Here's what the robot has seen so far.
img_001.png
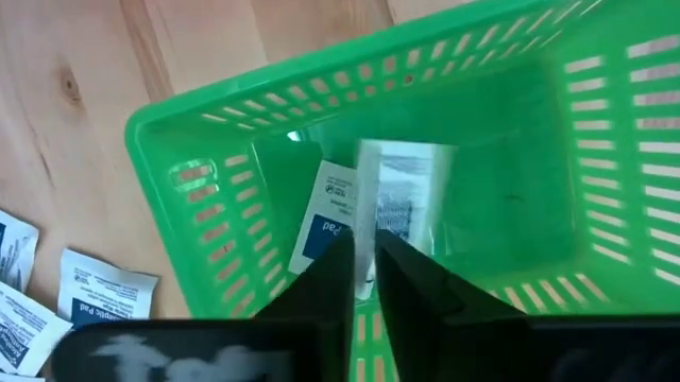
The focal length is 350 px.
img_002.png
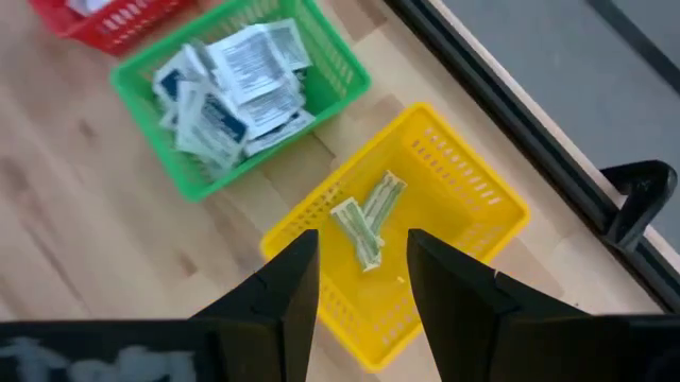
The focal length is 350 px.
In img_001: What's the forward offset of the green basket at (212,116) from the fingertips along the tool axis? ~0.4 inches.
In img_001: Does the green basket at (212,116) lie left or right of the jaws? Left.
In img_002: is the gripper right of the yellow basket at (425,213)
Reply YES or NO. NO.
